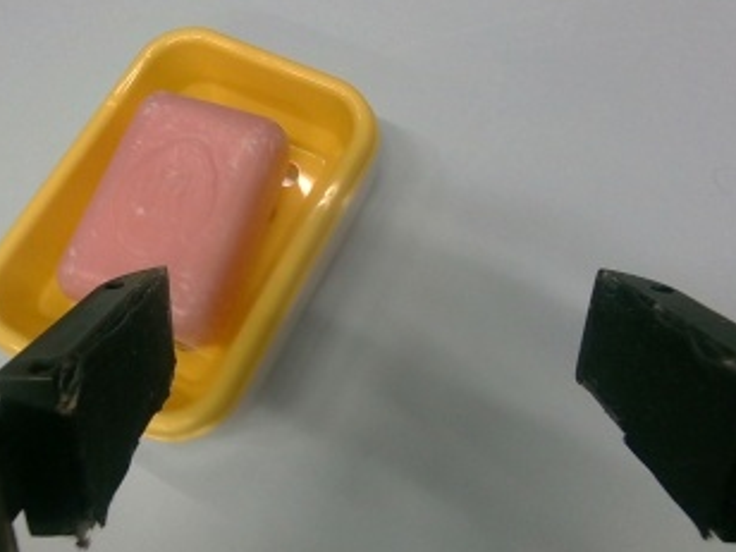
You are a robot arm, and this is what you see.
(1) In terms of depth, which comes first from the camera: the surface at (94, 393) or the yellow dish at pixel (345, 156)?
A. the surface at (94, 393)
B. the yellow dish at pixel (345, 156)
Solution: A
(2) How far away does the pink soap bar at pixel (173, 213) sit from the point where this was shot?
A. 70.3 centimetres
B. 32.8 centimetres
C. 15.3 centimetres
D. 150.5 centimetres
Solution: C
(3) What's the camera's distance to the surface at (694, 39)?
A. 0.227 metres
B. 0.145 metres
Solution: A
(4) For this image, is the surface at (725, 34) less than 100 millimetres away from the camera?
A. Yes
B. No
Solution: B
